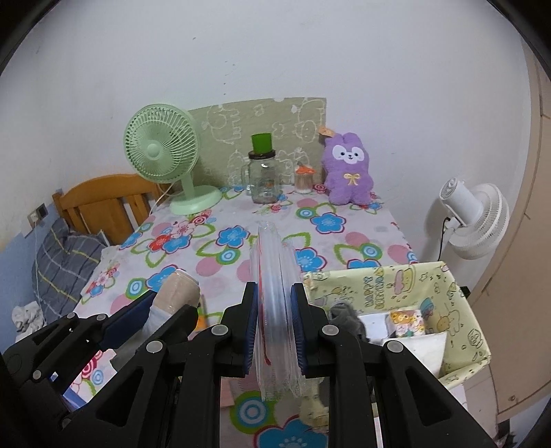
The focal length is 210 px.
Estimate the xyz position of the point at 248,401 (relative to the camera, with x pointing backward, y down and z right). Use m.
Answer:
(-0.191, 0.193, -0.029)

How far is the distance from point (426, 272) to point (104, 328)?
0.318 metres

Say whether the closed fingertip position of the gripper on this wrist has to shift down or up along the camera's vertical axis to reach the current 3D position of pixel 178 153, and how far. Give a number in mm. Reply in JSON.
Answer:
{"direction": "up", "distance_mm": 232}

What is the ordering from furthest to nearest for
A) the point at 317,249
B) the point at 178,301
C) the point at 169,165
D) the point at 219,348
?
the point at 169,165 > the point at 317,249 > the point at 178,301 > the point at 219,348

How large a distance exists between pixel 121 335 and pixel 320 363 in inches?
4.41

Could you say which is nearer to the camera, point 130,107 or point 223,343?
point 223,343

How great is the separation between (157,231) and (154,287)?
215mm

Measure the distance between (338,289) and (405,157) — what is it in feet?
1.960

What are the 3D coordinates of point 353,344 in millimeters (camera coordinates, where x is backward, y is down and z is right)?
(-69, 41, 30)

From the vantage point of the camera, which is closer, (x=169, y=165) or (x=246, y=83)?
(x=169, y=165)

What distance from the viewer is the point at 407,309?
0.242 meters

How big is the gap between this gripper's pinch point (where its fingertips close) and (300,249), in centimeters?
28.7

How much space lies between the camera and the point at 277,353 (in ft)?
0.319

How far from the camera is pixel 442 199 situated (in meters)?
0.518

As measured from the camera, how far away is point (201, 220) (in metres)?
0.531

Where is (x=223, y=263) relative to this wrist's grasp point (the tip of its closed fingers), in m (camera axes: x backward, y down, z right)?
(-0.265, 0.014, -0.097)

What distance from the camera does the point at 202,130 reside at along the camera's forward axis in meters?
0.597

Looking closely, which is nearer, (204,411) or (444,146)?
(204,411)

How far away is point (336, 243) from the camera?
0.415 metres

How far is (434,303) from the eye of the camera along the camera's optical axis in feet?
0.690

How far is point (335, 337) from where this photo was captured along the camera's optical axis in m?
0.073

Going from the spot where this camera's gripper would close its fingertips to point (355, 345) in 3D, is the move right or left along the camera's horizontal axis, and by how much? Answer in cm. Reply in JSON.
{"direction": "right", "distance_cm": 3.0}

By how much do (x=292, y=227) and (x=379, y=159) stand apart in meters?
0.398

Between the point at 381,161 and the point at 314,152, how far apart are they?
0.224 m

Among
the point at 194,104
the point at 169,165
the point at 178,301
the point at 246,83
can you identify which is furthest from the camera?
the point at 194,104

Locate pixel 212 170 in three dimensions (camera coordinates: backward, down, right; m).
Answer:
(-0.678, -0.223, -0.209)

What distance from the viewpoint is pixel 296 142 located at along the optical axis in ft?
1.979
